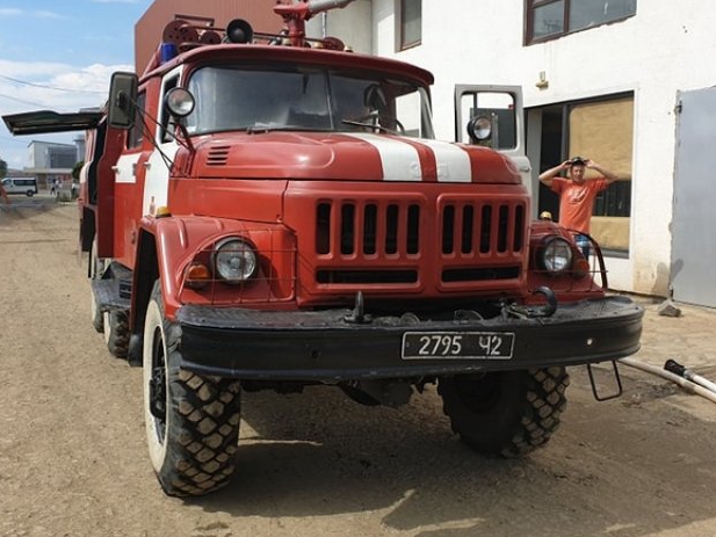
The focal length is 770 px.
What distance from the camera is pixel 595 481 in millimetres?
4138

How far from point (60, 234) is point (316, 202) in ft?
58.6

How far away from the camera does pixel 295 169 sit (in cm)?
356

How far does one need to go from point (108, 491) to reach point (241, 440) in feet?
3.13

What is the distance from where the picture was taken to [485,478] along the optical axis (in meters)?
4.18

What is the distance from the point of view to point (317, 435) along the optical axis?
4.76m

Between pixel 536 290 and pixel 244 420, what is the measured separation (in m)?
2.25

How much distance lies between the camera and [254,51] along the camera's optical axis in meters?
4.53

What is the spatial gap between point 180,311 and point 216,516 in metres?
1.07

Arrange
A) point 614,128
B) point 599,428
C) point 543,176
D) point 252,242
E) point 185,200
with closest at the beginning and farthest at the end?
point 252,242 → point 185,200 → point 599,428 → point 543,176 → point 614,128

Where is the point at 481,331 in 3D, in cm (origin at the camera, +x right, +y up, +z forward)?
(53, -27, 331)

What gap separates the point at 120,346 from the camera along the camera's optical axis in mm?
6307

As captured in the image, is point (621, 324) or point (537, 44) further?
point (537, 44)

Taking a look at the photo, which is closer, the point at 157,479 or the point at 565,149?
the point at 157,479

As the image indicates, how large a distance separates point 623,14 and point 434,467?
7.38 meters

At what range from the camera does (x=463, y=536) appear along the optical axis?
3.46 metres

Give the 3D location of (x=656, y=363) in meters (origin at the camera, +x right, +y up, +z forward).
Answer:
(2.55, -0.81, 6.56)

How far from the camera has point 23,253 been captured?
15014 mm

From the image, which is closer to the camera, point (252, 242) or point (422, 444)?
point (252, 242)

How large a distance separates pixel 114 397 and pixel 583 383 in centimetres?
364

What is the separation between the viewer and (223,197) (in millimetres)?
3903

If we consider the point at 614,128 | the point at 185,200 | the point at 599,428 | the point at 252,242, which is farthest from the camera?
the point at 614,128

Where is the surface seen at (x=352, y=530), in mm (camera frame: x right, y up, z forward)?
(-27, -1198, 3498)
